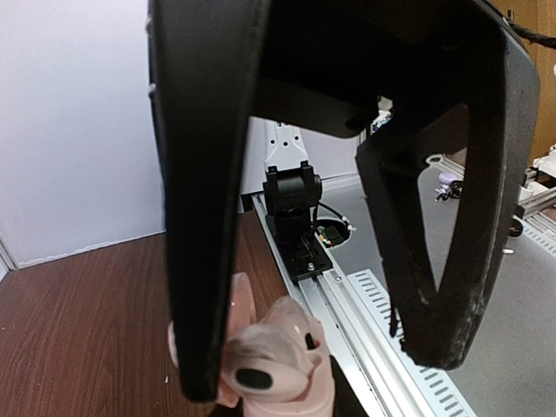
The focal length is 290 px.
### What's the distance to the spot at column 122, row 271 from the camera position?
49.7 cm.

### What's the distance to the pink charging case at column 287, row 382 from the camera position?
5.5 cm.

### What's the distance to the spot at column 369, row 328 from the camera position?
34.1 cm.

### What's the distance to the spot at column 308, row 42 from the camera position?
6.9 cm.

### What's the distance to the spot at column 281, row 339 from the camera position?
6.5 cm.

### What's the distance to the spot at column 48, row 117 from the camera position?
46.3 cm.

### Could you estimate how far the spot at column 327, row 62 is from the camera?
Somewhere near 7.6 cm.

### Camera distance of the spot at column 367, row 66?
7.5 cm.

